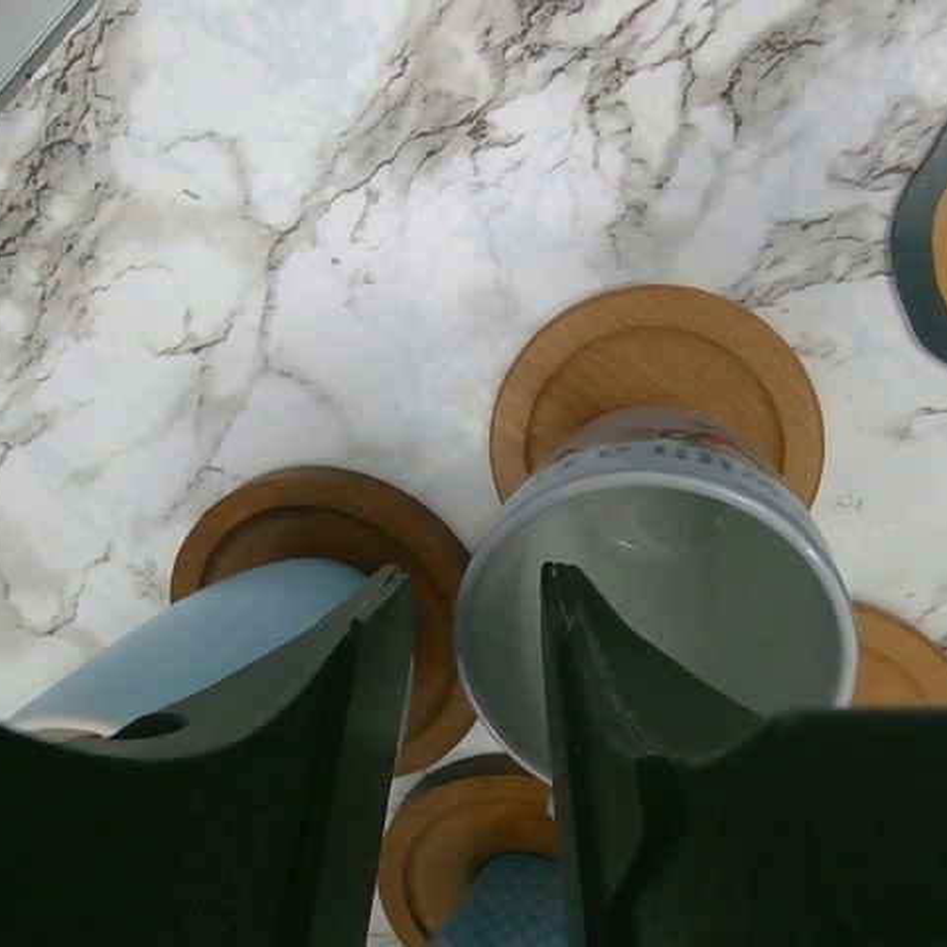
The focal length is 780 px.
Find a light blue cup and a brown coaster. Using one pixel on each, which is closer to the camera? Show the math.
Light blue cup: pixel (212, 634), depth ≈ 17.7 cm
Brown coaster: pixel (654, 365), depth ≈ 20.6 cm
Comparison: 17.7 < 20.6
Answer: light blue cup
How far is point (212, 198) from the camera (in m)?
0.22
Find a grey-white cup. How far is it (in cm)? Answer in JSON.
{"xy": [703, 573], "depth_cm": 19.8}
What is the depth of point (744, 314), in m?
0.20
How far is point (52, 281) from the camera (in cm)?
24.0
